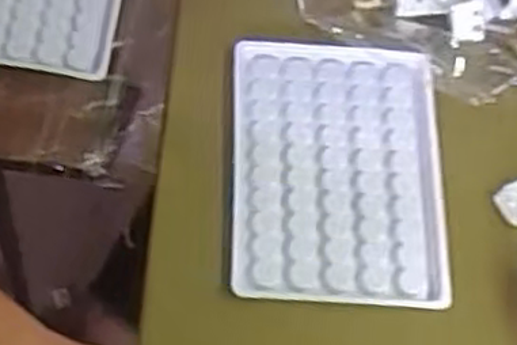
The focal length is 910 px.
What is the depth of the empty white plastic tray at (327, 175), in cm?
41.4
